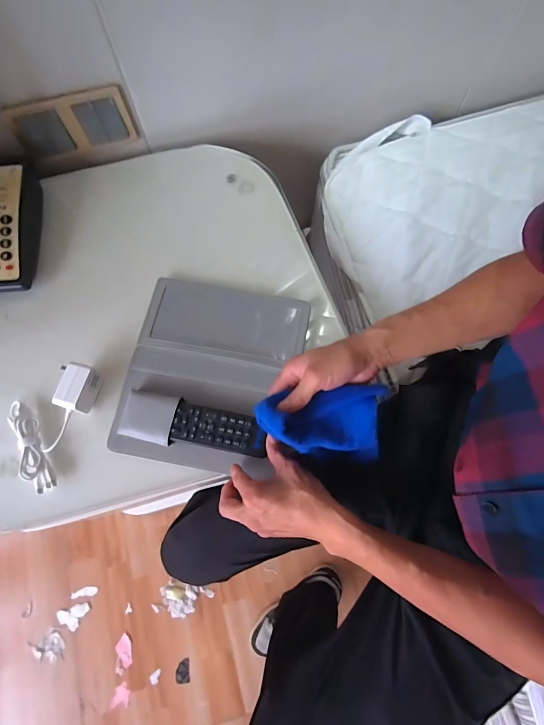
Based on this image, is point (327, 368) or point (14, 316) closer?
point (327, 368)

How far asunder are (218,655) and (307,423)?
82.8cm

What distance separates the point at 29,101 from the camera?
547mm

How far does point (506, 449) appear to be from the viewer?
0.32 meters

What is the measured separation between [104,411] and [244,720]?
86.7 cm

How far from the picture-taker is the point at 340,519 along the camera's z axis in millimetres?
363

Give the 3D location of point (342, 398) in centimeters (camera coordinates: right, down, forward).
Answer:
(8.0, 4.3, 41.3)

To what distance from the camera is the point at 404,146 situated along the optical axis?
2.282ft

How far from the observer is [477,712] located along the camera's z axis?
369mm

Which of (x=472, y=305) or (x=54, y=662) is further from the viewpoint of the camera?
(x=54, y=662)

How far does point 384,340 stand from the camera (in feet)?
1.31

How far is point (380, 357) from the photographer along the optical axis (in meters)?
0.41

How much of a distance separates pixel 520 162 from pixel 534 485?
62.4 centimetres

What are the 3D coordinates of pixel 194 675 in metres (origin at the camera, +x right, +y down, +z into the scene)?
(-0.190, 0.771, 0.851)

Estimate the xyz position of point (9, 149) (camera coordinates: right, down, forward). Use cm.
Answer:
(-39.7, -32.1, 58.2)

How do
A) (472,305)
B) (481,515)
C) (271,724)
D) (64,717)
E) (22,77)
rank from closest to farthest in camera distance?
(481,515) < (472,305) < (271,724) < (22,77) < (64,717)

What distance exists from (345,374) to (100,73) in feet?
1.78

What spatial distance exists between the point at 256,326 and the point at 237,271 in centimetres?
33.9

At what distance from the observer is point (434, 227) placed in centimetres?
63.9

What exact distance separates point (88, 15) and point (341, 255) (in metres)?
0.46

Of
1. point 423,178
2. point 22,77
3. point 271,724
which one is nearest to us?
point 271,724

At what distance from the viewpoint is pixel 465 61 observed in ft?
2.37

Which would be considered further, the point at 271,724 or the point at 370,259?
the point at 370,259
